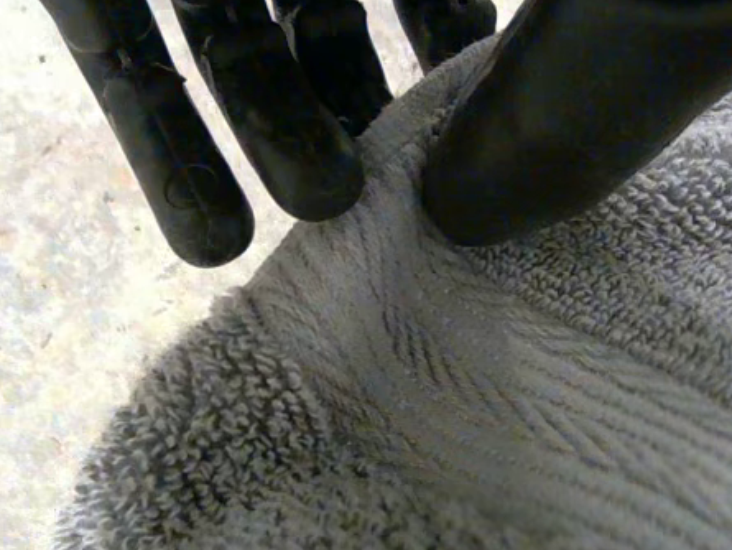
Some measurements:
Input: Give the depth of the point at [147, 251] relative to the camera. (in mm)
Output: 486 mm
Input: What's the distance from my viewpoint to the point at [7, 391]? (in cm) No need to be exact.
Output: 44 cm
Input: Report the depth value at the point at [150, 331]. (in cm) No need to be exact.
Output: 48 cm
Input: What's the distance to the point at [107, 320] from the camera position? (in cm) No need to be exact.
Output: 47 cm
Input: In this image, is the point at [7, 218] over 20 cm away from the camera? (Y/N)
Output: Y
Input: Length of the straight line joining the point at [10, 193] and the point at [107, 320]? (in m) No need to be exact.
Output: 0.11 m
